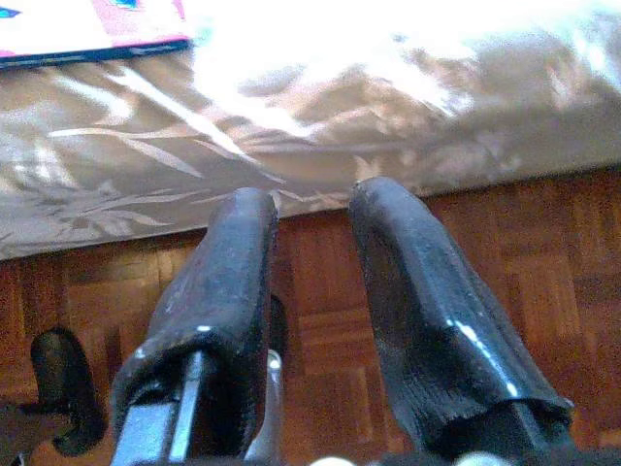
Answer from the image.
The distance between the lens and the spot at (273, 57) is 0.282 m.
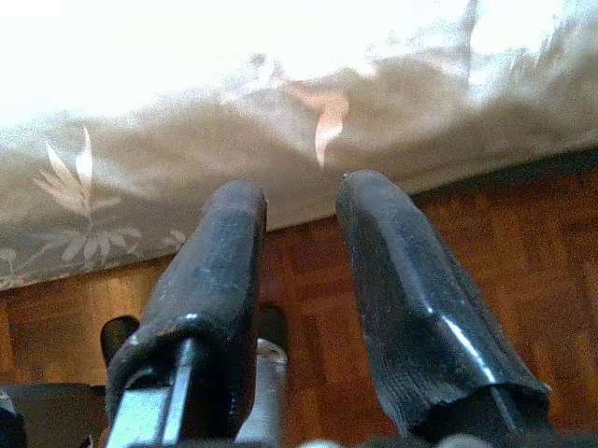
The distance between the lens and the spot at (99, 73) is 0.252 m.
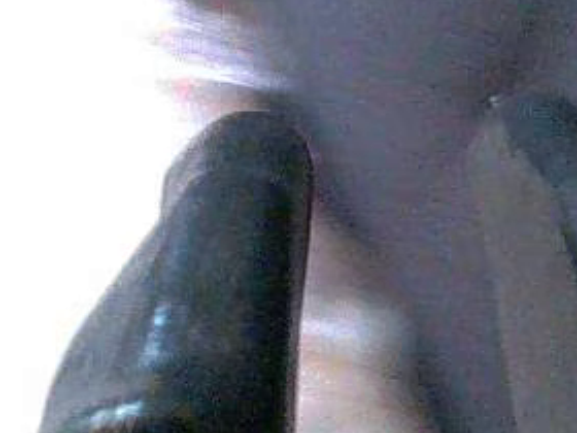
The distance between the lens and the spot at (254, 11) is 0.391 m.
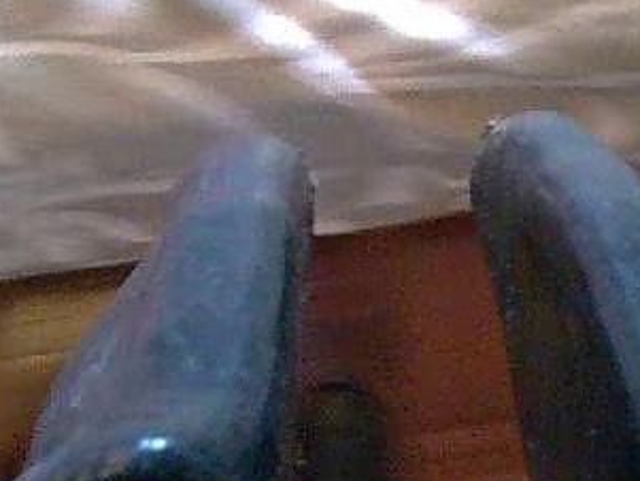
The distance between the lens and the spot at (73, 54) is 0.293 m.
